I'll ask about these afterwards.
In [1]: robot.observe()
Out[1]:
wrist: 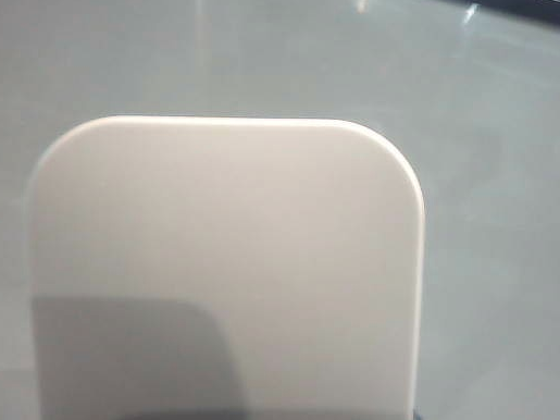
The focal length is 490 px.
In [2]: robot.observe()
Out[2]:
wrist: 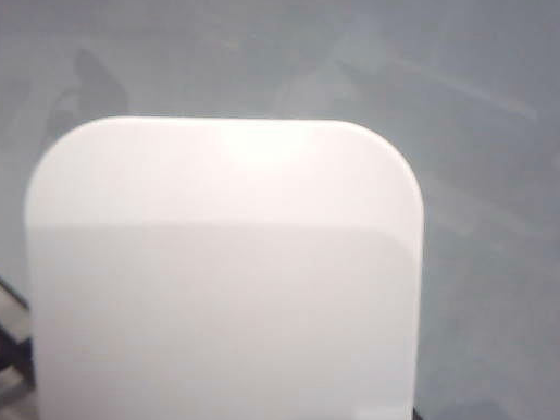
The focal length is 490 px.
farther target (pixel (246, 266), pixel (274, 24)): pixel (274, 24)
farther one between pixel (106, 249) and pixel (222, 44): pixel (222, 44)
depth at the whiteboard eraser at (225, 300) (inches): 3.0
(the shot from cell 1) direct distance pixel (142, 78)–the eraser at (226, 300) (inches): 15.2
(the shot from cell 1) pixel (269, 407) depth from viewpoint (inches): 3.1
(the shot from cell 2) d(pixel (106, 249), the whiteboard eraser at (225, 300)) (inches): 0.8
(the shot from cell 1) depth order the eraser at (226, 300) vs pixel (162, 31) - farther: pixel (162, 31)
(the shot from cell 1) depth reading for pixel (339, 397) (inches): 3.1
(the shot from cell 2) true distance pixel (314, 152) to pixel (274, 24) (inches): 12.8
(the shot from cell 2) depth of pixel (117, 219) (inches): 2.9
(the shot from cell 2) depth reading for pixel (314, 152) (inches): 3.0
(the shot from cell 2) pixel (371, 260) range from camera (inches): 3.0
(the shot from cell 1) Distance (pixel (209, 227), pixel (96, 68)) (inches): 15.7
